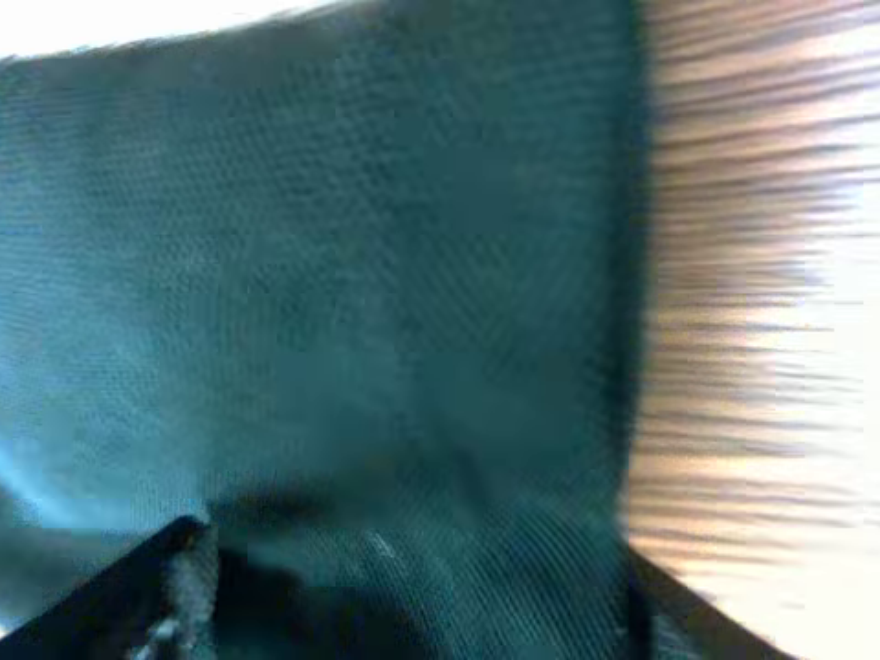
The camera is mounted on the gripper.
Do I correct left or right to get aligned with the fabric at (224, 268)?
Left, judging by the image.
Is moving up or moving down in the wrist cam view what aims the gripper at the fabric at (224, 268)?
In the picture, up.
